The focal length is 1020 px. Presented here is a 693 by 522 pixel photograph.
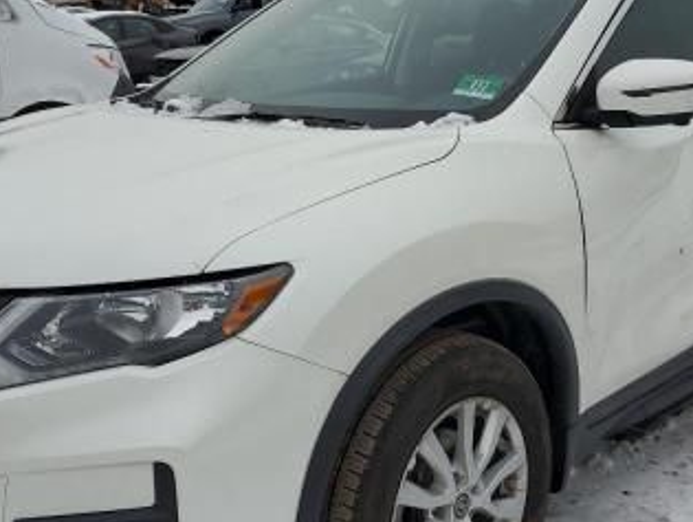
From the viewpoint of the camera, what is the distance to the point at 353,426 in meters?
2.10

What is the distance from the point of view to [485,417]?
240 cm

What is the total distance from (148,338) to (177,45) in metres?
16.4

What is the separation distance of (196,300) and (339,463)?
471 millimetres

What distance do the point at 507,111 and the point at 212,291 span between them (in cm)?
101

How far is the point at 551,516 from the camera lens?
10.1ft

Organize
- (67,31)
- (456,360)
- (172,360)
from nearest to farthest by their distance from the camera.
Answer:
(172,360)
(456,360)
(67,31)

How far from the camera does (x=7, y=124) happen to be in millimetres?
3313

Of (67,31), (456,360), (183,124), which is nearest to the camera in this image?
(456,360)

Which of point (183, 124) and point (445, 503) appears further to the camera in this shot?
point (183, 124)

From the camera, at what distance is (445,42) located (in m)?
2.94

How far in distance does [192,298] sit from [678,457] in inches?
85.6

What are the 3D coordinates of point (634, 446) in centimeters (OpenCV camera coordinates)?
(101, 65, 354)

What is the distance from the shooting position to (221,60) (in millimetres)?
3495

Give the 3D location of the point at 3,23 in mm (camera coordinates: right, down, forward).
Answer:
(-1904, -1322, 5761)

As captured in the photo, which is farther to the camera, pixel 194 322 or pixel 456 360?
pixel 456 360

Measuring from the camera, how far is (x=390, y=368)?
2.19m

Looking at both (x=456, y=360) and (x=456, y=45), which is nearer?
(x=456, y=360)

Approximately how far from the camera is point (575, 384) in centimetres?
262

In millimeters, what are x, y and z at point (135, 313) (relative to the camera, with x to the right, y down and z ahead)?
(-391, 98, 1921)

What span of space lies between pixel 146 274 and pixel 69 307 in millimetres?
153

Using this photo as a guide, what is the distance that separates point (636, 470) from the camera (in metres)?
3.37

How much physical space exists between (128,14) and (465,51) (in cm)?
1541
